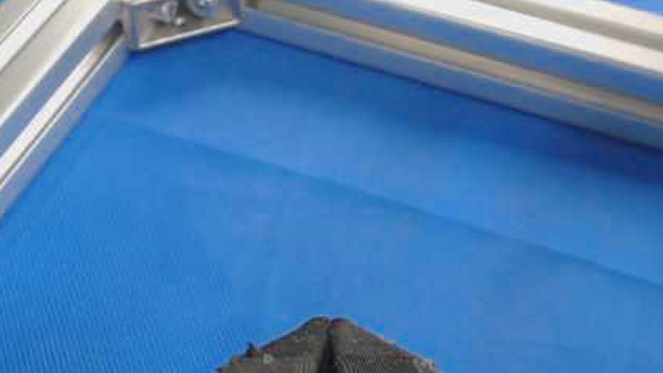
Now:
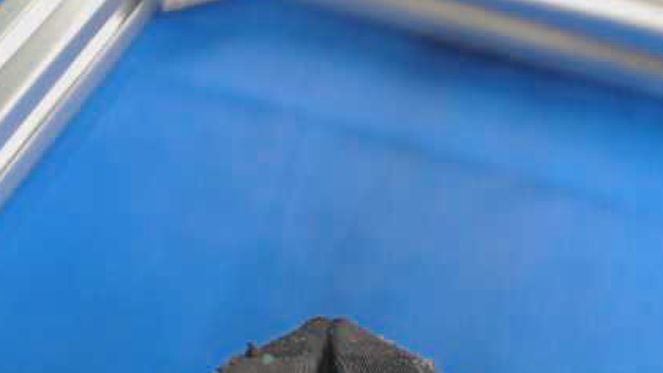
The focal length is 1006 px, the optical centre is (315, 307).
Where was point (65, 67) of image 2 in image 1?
[26, 113]
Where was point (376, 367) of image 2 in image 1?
on the gripper
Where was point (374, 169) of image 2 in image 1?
[361, 230]
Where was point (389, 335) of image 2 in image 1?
out of view
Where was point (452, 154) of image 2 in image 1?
[447, 213]
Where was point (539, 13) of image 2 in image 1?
[545, 61]
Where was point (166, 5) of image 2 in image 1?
[142, 46]
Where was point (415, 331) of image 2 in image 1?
out of view
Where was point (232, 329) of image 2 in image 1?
out of view
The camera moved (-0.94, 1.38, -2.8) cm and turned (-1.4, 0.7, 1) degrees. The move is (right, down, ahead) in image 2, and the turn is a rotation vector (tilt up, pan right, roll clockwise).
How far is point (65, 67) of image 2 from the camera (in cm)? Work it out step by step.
Same point in image 1: (26, 113)
Lens distortion: small
Without the rotation = (26, 113) rotated by (1.4, -0.7, -1) degrees = (8, 92)
Shift in x = 8 - 65 = -57 px
Pixels from centre = 8 - 315 = -307 px
Depth = (focal length * move right - pixels from centre * move ahead) / shift = (1006 * (-0.94) - (-307) * (-2.8)) / (-57) = (-945.64 - 859.6) / (-57) = -1805.24 / (-57) = 31.7 cm
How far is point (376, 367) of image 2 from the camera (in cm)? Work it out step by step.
Same point in image 1: it moves with the camera, so can't triangulate
Estimated depth ~ 12.1 cm
